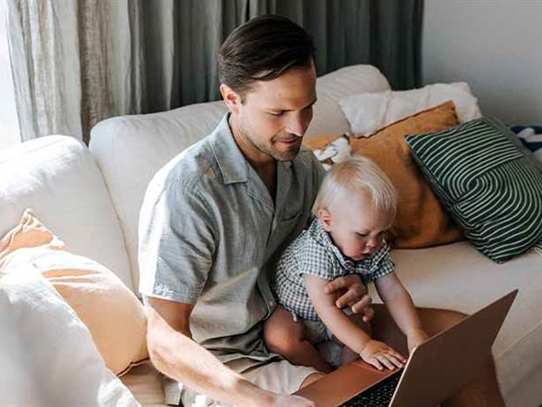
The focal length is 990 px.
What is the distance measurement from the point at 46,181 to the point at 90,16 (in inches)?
19.0

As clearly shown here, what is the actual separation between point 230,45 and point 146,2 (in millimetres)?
933

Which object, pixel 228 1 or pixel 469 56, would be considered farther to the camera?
pixel 469 56

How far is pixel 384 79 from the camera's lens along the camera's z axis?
2.63 m

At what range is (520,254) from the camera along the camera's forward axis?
211cm

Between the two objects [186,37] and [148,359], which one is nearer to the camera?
[148,359]

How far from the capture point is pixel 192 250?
4.31 feet

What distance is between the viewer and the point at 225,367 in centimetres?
127

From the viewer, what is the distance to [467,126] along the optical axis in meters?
2.24

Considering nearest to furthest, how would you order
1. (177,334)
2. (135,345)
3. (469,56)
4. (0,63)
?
1. (177,334)
2. (135,345)
3. (0,63)
4. (469,56)

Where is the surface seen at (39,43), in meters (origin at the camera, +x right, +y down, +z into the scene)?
(-0.46, -0.32, 1.97)

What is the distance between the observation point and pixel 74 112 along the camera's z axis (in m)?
2.07

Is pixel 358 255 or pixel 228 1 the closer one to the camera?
pixel 358 255

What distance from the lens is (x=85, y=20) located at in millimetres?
2052

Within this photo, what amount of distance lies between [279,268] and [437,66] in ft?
5.78

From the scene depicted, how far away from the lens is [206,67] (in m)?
2.36

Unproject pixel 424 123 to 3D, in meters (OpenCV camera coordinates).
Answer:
(0.35, -0.18, 2.28)

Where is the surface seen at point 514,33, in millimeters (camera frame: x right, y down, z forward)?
(694, -487, 2888)

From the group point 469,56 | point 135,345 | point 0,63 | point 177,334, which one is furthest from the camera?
point 469,56

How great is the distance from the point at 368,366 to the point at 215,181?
1.12 feet

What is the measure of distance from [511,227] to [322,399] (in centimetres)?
94

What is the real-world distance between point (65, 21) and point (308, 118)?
845mm

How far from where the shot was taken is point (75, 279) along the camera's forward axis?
148 cm
